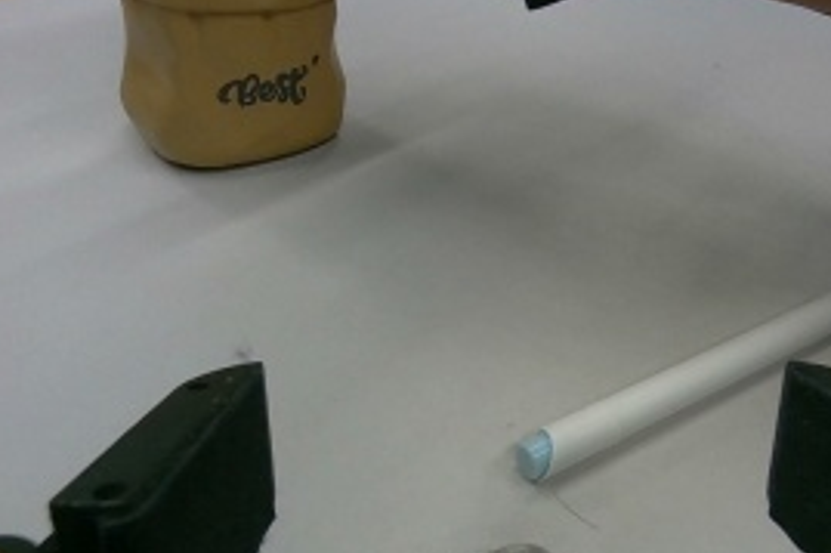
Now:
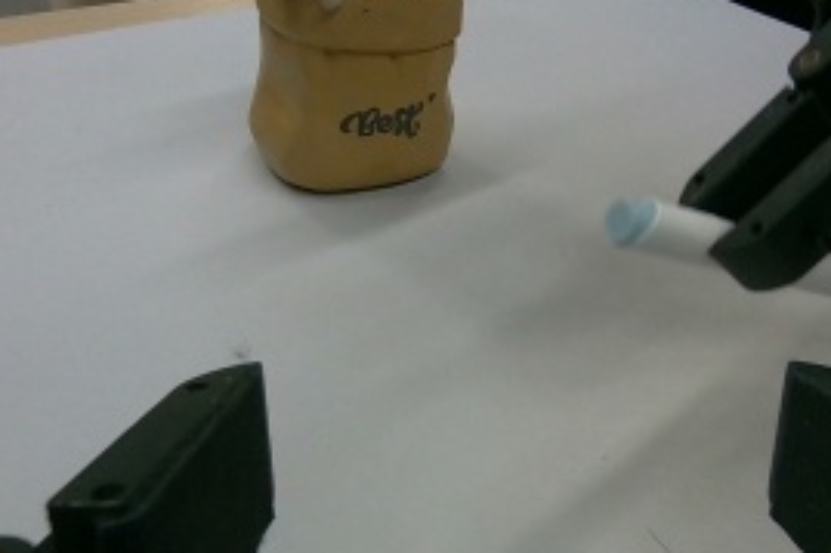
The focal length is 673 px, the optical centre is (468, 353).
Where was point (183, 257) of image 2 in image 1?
[55, 249]
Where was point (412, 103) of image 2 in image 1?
[294, 67]
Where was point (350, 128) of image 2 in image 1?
[229, 97]
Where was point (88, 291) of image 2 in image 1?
out of view
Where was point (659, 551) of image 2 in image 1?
[567, 517]
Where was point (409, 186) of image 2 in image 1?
[304, 157]
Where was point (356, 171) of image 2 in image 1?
[242, 144]
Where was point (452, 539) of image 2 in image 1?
[351, 525]
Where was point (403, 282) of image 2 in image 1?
[297, 259]
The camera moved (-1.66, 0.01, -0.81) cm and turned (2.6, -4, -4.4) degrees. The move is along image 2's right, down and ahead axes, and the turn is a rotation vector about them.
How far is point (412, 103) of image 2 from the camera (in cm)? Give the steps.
Match in image 1: (294, 67)
Lens distortion: small
Without the rotation = (294, 67) rotated by (-2.6, 4, 4.4) degrees = (366, 96)
Disparity in x = 366 - 412 = -46 px
Pixels from centre = 366 - 468 = -102 px
Depth = (focal length * move right - pixels from centre * move ahead) / disparity = (673 * (-1.66) - (-102) * (-0.81)) / (-46) = (-1117.18 - 82.62) / (-46) = -1199.8 / (-46) = 26.1 cm
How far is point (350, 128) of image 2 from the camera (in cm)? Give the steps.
Match in image 1: (229, 97)
Lens distortion: small
Without the rotation = (229, 97) rotated by (-2.6, 4, 4.4) degrees = (302, 121)
Disparity in x = 302 - 350 = -48 px
Pixels from centre = 302 - 468 = -166 px
Depth = (focal length * move right - pixels from centre * move ahead) / disparity = (673 * (-1.66) - (-166) * (-0.81)) / (-48) = (-1117.18 - 134.46) / (-48) = -1251.64 / (-48) = 26.1 cm
